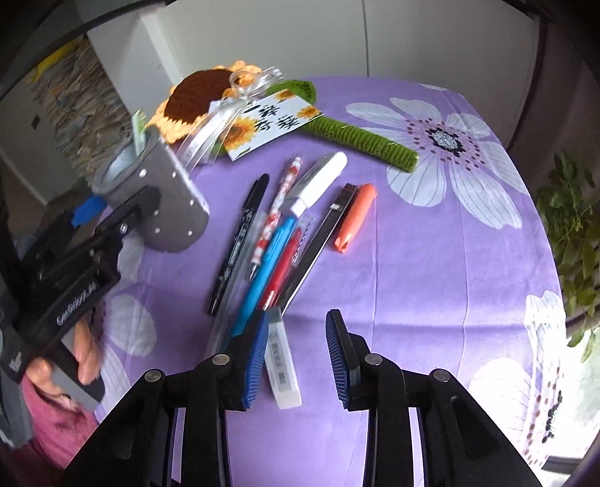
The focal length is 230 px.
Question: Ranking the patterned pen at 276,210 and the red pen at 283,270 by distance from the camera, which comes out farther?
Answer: patterned pen

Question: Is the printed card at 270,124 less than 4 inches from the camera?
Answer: no

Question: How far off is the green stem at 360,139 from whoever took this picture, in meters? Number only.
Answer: 0.201

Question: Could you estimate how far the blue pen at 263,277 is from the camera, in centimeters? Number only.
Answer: 16.2

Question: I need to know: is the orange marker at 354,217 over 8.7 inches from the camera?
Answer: no

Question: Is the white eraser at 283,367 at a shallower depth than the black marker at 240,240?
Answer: yes

